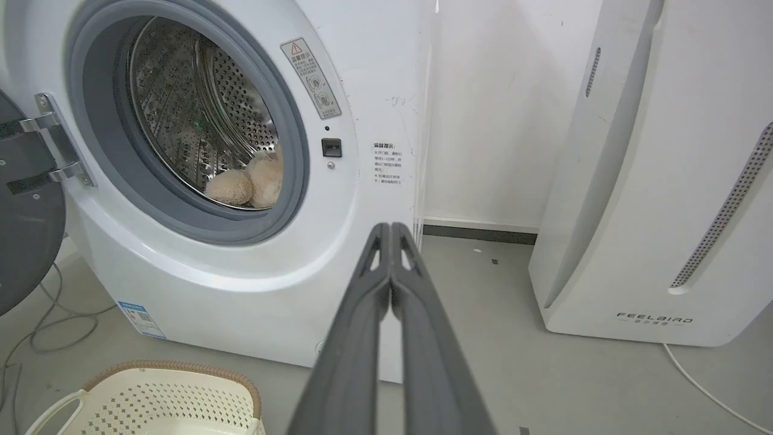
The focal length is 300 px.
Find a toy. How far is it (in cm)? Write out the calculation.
Pixel: (247, 183)
Endpoints: (207, 182), (252, 190)
Apparent size = sqrt((252 - 207)^2 + (190 - 182)^2) = 46 px
True size: about 7.9 cm
Depth = focal length * true size / apparent size = 300 * 7.9 / 46 = 51.5 cm
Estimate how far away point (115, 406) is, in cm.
46.9
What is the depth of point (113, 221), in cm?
48.5
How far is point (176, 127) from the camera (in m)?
0.556
